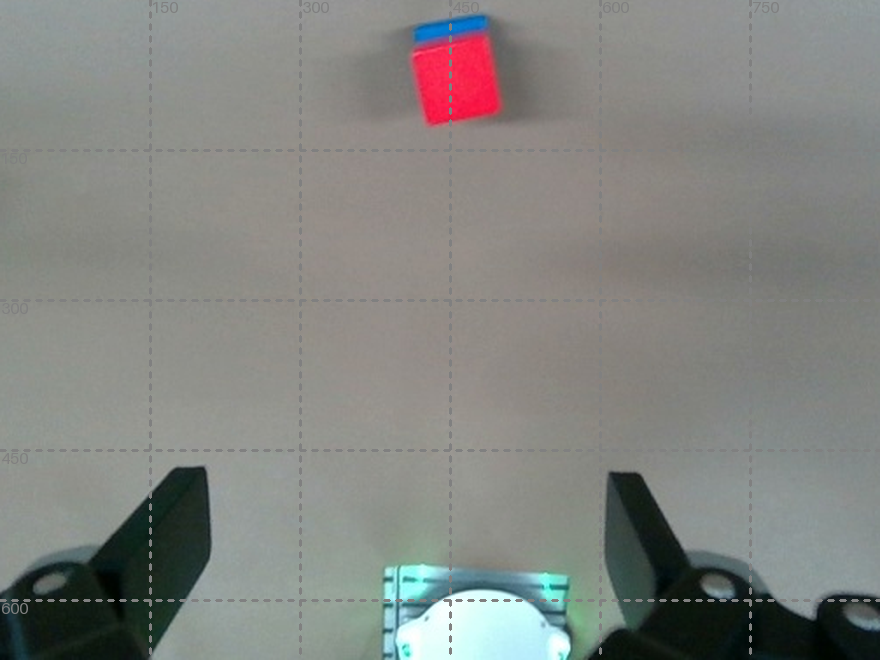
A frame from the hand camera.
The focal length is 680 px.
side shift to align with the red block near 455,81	Right by 11 millimeters.
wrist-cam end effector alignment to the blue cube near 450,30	Right by 8 millimeters, then up by 167 millimeters.
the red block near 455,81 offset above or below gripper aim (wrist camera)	Up by 130 millimeters.
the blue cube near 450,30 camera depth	454 millimeters.
